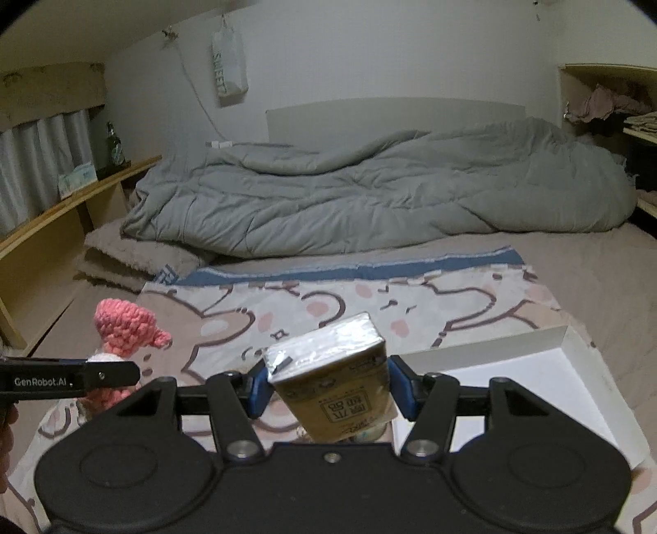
**Question:** Pick the nearer of the tan drink carton at pixel (335, 382) and the spot at pixel (405, 201). Return JSON.
**Answer:** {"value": "tan drink carton at pixel (335, 382)"}

**Question:** Judging from the image, how far is the white shallow box at pixel (534, 382) from the tan drink carton at pixel (335, 382)? Measure in inches. Return JSON.
**Answer:** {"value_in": 15.9}

**Question:** What is the depth separation between the spot at pixel (165, 362) and the grey duvet at pixel (370, 193), the farther of the two? Measure in inches. Return JSON.
**Answer:** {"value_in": 15.3}

**Question:** I want to know how far the white shallow box at pixel (534, 382) is from the camera. Measure in inches. Return JSON.
**Answer:** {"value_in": 14.5}

**Question:** Guess how far the spot at pixel (380, 240) is from the lens. Measure in inches. Return JSON.
**Answer:** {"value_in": 32.0}

**Question:** Where along the depth axis is the spot at pixel (435, 194), counting from the camera? Measure in inches. Return JSON.
**Answer:** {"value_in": 31.9}

**Question:** is the spot at pixel (159, 179) closer than 18 inches to the camera
Return JSON.
**Answer:** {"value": false}

**Question:** Camera-to-spot at pixel (112, 82) range? Measure in inches. Return JSON.
**Answer:** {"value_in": 37.9}

